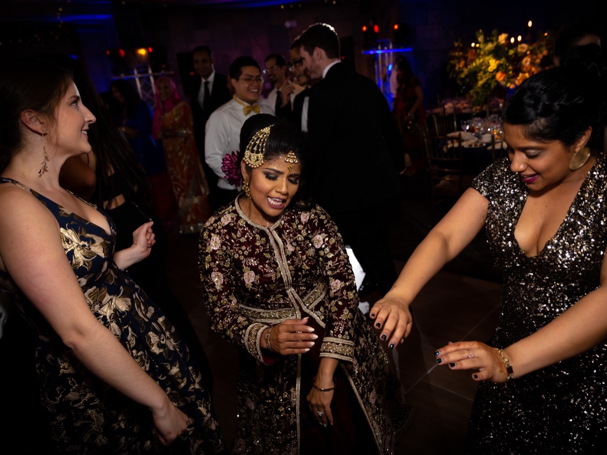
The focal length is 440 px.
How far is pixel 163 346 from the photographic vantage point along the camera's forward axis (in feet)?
5.01

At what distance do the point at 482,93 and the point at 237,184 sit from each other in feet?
13.5

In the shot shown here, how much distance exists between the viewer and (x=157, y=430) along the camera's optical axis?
1.34 m

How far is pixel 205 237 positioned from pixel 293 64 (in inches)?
84.7

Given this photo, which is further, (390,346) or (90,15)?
(90,15)

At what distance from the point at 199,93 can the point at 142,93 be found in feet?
18.0

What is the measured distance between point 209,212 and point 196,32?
7.01 meters

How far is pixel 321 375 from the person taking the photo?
5.12 ft

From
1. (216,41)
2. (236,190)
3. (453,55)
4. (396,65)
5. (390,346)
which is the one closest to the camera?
(390,346)

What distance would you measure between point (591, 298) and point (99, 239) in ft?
4.58

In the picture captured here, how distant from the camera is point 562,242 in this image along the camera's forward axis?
1236 millimetres

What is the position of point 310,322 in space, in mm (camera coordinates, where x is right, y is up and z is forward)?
(27, -375, 1728)

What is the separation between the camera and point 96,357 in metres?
1.18

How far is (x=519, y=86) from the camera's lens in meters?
1.20

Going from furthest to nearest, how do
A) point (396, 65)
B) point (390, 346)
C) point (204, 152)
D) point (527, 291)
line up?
point (396, 65) → point (204, 152) → point (527, 291) → point (390, 346)

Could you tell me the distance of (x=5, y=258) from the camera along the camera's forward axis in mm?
1147

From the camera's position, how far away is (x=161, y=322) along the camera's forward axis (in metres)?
1.58

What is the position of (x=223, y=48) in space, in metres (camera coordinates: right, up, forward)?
(-1.97, 4.39, 10.95)

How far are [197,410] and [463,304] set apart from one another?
2.25 meters

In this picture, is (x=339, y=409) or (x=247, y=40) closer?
(x=339, y=409)

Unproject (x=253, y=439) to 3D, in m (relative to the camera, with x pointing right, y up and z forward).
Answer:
(-0.21, -0.86, 1.81)

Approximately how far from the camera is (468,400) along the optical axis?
7.51 feet
